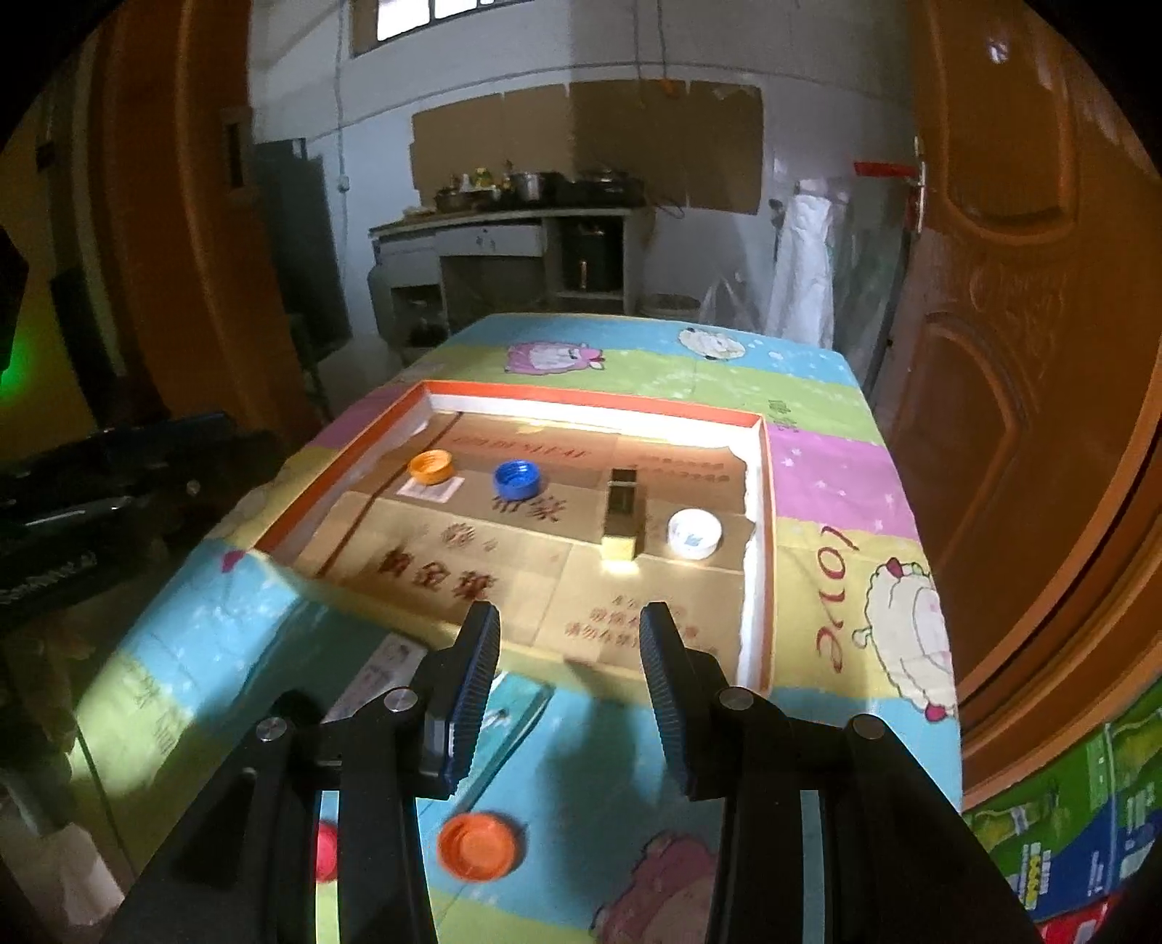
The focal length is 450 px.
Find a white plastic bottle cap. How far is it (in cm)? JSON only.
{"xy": [696, 532], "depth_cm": 25.0}
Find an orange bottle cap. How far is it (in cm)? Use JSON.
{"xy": [478, 844], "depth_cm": 13.4}
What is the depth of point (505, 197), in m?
1.511
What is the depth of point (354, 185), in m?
1.997
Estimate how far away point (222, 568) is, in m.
0.257
